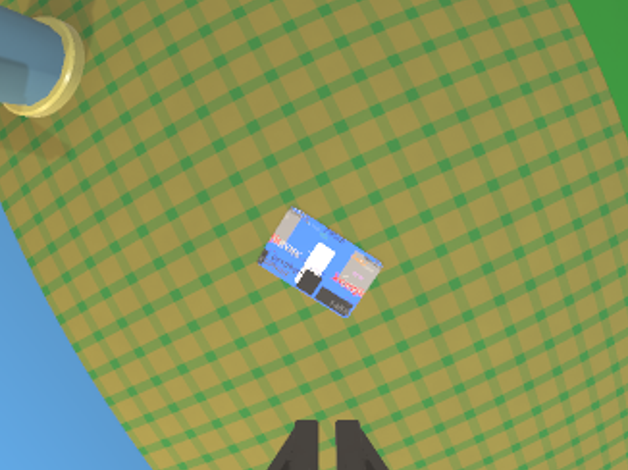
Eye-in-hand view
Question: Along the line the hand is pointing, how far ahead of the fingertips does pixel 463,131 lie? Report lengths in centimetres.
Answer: 23.8cm along the approach axis.

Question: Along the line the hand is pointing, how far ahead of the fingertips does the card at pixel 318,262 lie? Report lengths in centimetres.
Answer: 23.9cm along the approach axis.

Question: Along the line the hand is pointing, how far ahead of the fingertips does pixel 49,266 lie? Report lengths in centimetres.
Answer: 24.6cm along the approach axis.

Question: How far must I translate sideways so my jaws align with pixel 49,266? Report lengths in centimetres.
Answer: Around 25.2cm to the left.

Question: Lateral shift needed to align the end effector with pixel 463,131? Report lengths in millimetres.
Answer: Roughly 107mm to the right.

